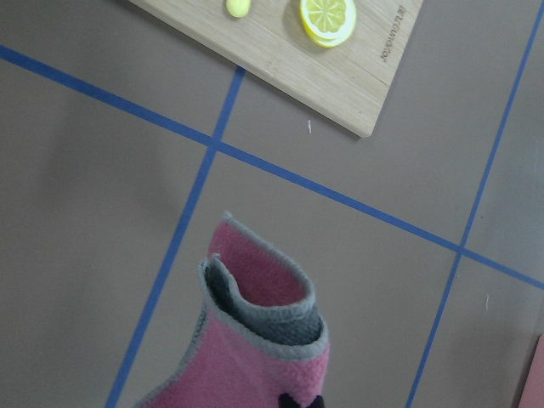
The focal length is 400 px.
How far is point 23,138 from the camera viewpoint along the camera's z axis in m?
0.325

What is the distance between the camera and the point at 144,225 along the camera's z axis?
1.225 ft

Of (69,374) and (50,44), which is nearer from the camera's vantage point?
(50,44)

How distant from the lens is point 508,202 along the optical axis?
0.600 m

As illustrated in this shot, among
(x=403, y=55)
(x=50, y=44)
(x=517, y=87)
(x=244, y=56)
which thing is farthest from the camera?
(x=517, y=87)

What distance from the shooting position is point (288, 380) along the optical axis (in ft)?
0.470

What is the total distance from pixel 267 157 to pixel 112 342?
236 mm

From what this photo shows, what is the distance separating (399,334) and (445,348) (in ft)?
0.327

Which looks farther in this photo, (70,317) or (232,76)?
(232,76)

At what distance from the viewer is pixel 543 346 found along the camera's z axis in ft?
2.165

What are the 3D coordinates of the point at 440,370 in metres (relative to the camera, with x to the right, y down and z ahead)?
(0.244, 0.238, 0.572)

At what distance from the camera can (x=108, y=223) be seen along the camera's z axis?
1.180 feet

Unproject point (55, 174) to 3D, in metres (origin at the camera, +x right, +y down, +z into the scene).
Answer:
(-0.185, -0.027, 0.338)

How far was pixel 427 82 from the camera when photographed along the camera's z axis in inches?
19.94

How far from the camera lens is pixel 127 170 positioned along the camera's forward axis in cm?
36.2

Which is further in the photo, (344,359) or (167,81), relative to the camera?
(344,359)

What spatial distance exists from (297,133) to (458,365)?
0.434 metres

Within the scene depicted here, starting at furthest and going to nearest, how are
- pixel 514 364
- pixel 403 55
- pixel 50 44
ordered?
pixel 514 364, pixel 403 55, pixel 50 44

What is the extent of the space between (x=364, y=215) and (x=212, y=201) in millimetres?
194

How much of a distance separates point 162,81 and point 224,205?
132 millimetres

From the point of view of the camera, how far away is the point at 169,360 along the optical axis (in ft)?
1.301

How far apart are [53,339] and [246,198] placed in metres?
0.219

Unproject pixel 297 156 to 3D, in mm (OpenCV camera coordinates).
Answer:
(28, -55, 437)
